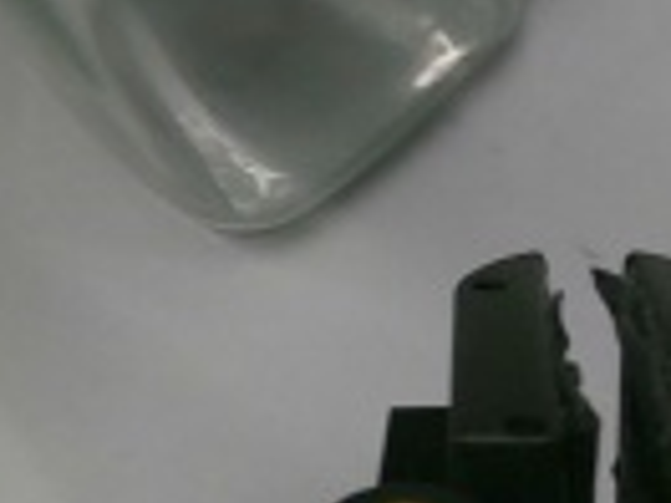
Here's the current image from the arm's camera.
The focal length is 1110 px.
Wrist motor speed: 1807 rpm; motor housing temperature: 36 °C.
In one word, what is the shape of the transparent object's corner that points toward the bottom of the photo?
Rounded
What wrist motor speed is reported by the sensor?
The reported wrist motor speed is 1807 rpm.
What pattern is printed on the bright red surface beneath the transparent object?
The surface is plain pale grey, not red.
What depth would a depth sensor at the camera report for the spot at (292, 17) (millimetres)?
202 mm
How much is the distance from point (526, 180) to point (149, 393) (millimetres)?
67 mm
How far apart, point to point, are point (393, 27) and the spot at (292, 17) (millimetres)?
19 mm
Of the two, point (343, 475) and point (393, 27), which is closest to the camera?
point (343, 475)
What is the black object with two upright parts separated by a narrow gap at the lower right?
A gripper with two jaws
